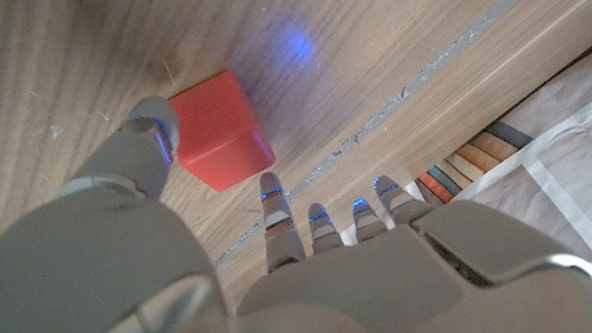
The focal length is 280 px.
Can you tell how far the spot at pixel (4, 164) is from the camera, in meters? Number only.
0.159
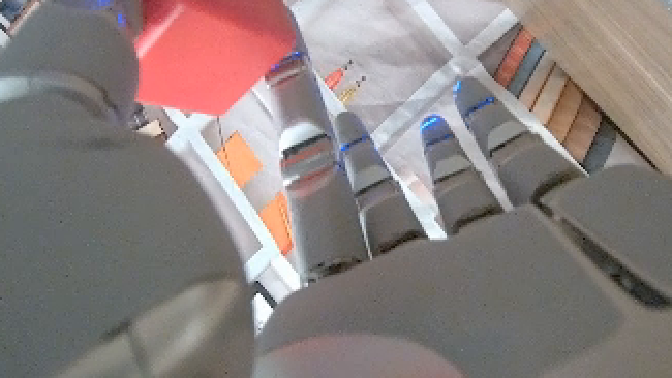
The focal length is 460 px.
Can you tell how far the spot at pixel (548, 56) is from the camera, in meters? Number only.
0.484
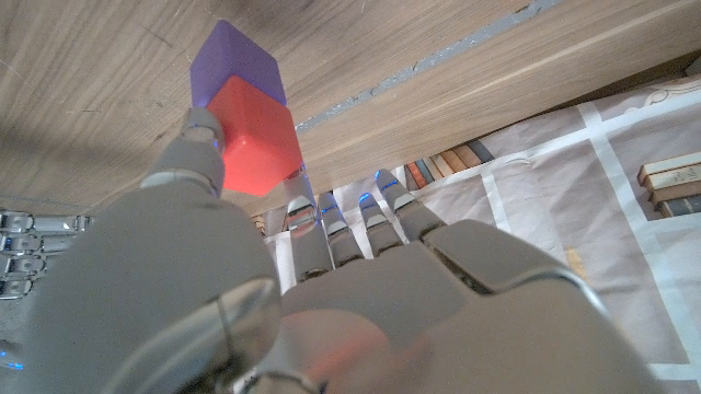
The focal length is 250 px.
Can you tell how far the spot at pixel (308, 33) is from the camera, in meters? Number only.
0.242
